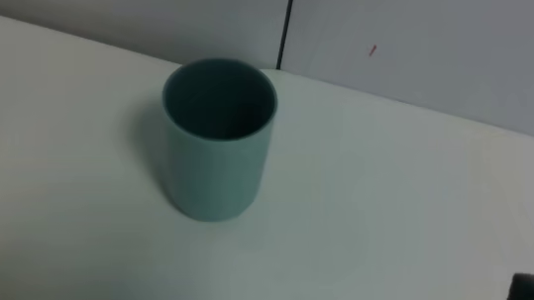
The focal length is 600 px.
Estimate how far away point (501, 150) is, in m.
0.512
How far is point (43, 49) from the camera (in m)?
0.526
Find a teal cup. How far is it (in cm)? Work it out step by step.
Position in the image: (219, 101)
Endpoints: (219, 59), (219, 220)
Apparent span = 220 - 59 = 161 px
True span ≈ 10.8 cm
Depth = focal length · true span / apparent span = 600 · 10.8 / 161 = 40.2 cm
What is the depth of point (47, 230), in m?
0.411
